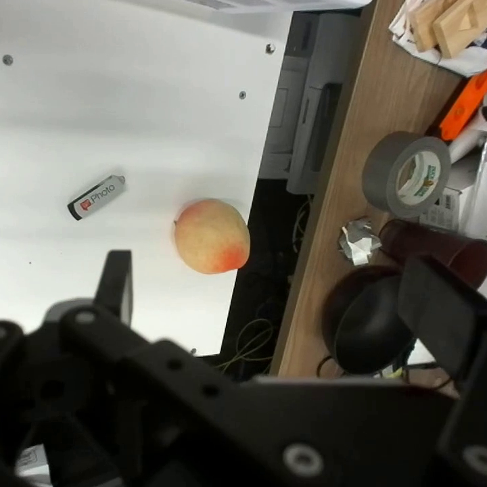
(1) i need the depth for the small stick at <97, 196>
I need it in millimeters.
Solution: Its depth is about 463 millimeters.
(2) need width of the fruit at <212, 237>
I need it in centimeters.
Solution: 7.3 centimeters or so.
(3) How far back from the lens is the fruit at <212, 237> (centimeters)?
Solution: 46.7 centimeters, roughly.
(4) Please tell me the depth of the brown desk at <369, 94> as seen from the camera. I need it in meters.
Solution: 0.654 meters from the camera.
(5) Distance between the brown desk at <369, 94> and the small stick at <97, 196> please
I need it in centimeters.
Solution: 41.1 centimeters
